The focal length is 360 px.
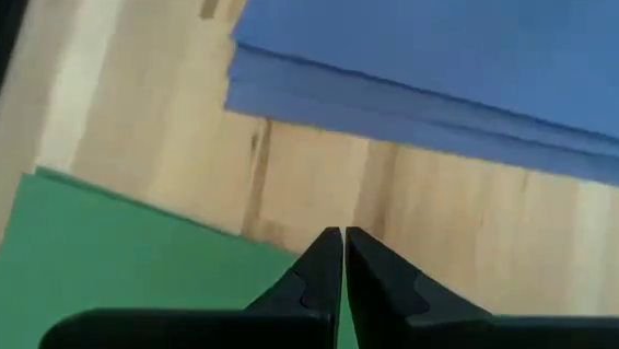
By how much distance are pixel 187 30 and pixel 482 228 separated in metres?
0.143

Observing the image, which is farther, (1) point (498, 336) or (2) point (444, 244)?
(2) point (444, 244)

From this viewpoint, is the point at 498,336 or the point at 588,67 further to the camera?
the point at 588,67

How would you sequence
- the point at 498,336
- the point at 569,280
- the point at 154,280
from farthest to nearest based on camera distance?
the point at 154,280, the point at 569,280, the point at 498,336

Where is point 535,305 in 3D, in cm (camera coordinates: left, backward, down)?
(-7.4, -11.4, 4.3)

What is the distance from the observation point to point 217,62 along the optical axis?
0.490 feet

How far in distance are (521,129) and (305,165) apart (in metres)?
0.077

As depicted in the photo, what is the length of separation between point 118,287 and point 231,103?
0.285 ft

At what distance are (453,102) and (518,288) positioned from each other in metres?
0.067

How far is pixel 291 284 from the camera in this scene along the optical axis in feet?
0.219

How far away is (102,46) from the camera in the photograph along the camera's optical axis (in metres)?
0.161

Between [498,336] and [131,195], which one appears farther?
[131,195]

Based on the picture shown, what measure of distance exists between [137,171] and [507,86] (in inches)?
5.81

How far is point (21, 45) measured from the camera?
0.557ft

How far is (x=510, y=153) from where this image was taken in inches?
4.82

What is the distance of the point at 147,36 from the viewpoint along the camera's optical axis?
15.8cm

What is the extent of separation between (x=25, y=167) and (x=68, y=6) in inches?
3.09

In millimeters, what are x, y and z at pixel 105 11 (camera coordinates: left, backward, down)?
(94, -164, -75)

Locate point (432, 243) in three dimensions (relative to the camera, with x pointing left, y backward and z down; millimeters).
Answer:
(-43, -123, 24)

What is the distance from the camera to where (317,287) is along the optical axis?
0.066 meters

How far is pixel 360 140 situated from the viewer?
0.133m

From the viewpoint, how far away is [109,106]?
0.156 metres

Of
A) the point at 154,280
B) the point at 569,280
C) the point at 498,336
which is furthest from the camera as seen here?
the point at 154,280
